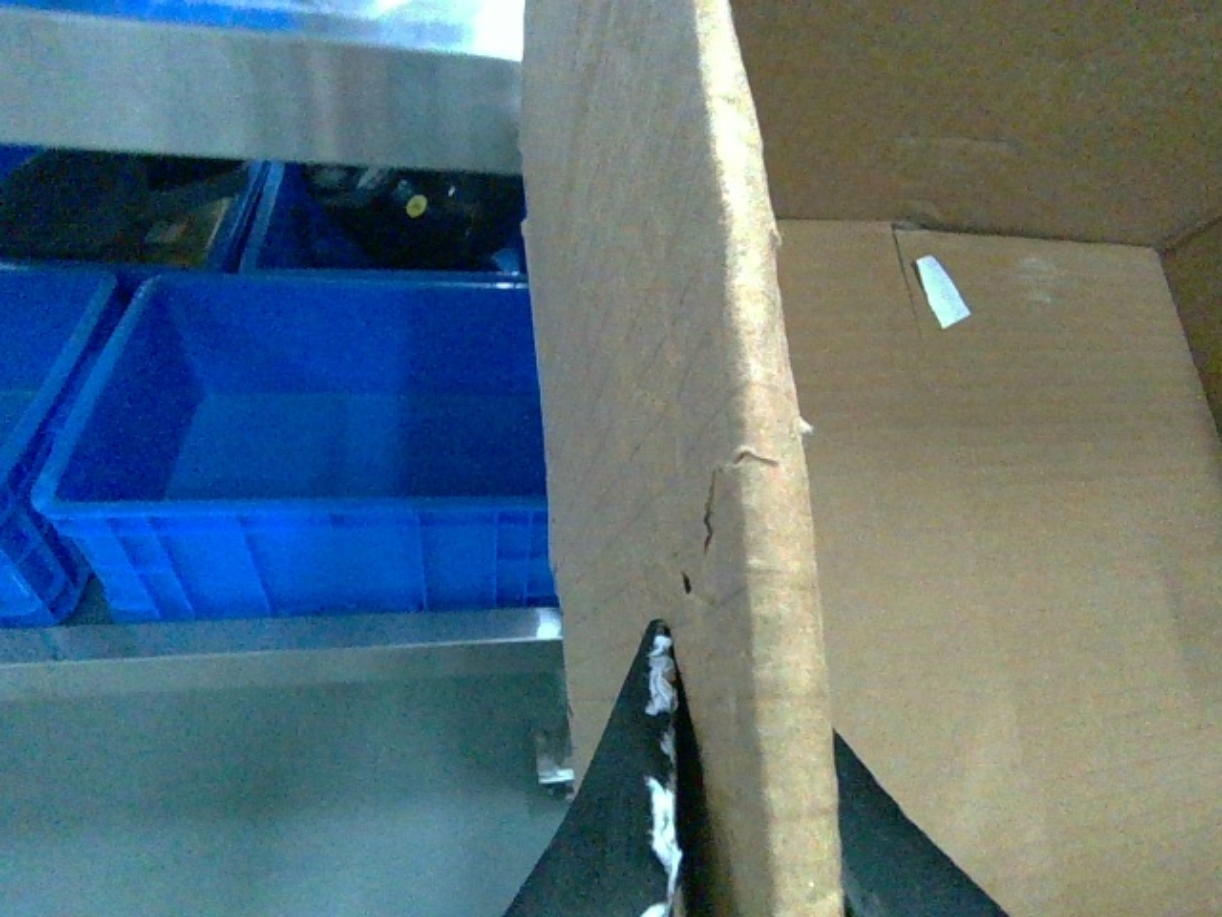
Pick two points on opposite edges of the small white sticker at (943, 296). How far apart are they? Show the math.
True size ≈ 3.1 cm
Edge pixels: (924, 257), (956, 322)
Apparent size = √((956 - 924)² + (322 - 257)²) = 72 px
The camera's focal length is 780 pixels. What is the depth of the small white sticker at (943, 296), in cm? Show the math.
Depth = focal length · true size / apparent size = 780 · 3.1 / 72 = 33.6 cm
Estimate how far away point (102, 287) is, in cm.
77.7
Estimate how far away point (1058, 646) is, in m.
0.28
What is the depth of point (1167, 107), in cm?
27.2
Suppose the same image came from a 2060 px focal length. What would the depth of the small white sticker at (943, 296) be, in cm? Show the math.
Depth = focal length · true size / apparent size = 2060 · 3.1 / 72 = 88.7 cm
